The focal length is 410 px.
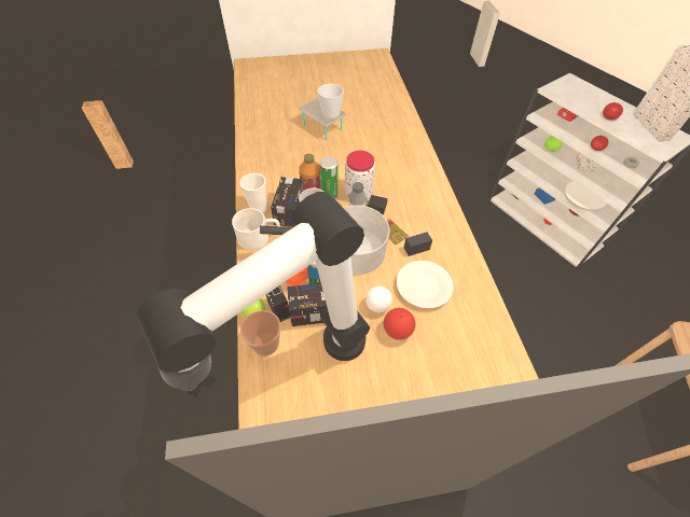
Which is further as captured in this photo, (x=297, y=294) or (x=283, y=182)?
(x=283, y=182)

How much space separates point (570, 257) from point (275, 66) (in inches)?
69.56

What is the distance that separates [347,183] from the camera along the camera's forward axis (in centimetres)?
120.8

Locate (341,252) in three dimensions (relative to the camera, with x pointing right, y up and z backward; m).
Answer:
(-0.006, 0.009, -0.596)

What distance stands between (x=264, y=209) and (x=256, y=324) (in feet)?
1.317

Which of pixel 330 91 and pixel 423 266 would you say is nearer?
pixel 423 266

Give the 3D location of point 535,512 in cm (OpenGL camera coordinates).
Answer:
(70.0, -93.4, -149.7)

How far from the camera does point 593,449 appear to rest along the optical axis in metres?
1.626

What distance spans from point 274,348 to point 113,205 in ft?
6.330

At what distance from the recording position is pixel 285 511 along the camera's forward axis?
1.108m

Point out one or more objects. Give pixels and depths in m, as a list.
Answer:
- jar (359,171): 1.152 m
- block (417,243): 1.103 m
- can (329,176): 1.173 m
- mug (249,223): 1.175 m

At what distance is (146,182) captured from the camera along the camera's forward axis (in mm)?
2485

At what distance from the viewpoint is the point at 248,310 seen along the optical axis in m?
0.968

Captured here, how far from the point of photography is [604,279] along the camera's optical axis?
211.3 centimetres

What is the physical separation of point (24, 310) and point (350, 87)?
6.074ft

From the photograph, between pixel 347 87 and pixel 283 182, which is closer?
pixel 283 182

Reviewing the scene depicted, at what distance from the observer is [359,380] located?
924 millimetres

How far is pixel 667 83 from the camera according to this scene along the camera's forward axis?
157.8 centimetres
